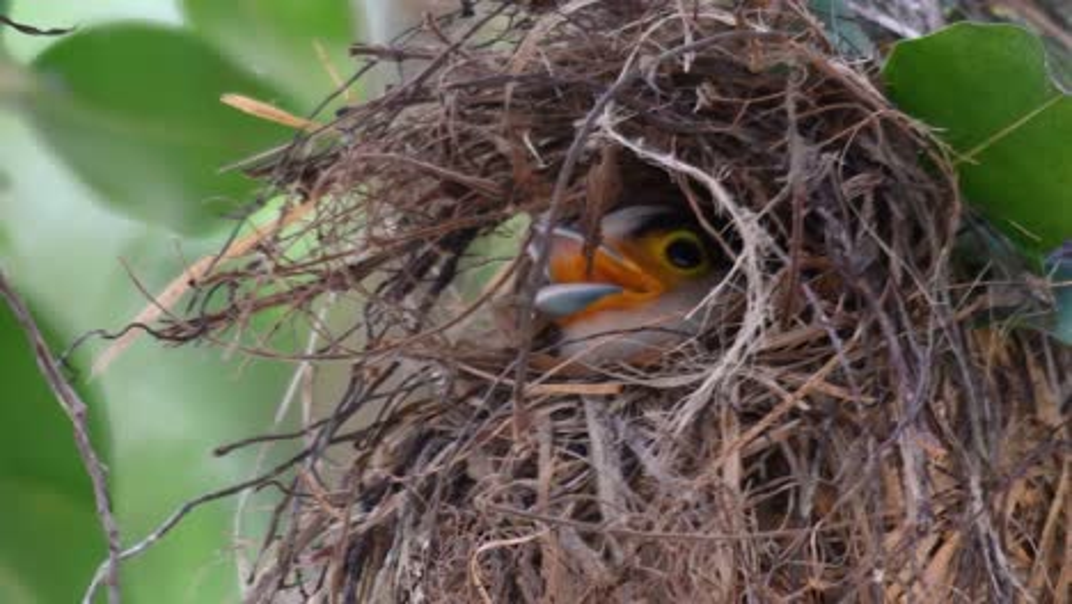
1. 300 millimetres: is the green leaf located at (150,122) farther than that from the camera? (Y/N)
Y
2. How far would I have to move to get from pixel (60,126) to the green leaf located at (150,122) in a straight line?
Looks like 18 millimetres.
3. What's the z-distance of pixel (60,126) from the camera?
That's 485 millimetres.
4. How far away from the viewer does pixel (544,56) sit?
Roughly 399 millimetres.
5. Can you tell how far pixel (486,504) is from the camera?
Roughly 375 millimetres from the viewpoint.
